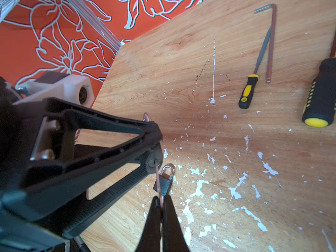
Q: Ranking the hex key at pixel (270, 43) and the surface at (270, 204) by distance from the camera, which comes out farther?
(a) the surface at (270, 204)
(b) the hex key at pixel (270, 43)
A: b
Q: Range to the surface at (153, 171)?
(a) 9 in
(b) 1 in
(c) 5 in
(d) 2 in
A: c
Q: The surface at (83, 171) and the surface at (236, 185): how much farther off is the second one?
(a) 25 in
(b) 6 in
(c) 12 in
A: b
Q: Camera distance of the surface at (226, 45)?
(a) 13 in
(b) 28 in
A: a
